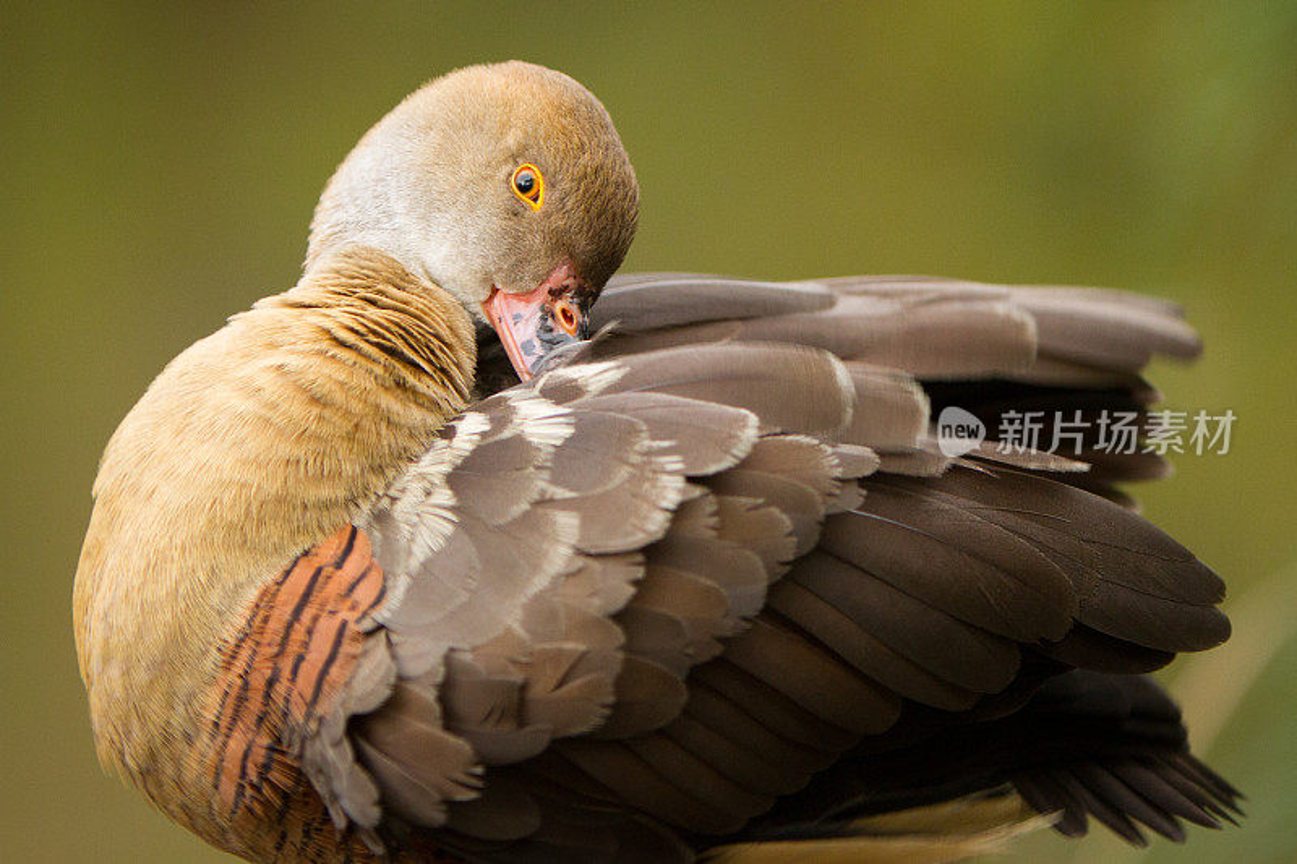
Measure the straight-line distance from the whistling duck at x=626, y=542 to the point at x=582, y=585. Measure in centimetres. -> 1.2 cm.
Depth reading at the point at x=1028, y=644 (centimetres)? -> 40.7 cm.
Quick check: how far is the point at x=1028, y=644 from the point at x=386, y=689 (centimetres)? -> 13.1 cm.
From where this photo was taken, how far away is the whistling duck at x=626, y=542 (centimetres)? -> 38.8 cm.
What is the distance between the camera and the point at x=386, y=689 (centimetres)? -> 38.4 cm.
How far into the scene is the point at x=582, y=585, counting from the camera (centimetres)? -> 38.8 cm.
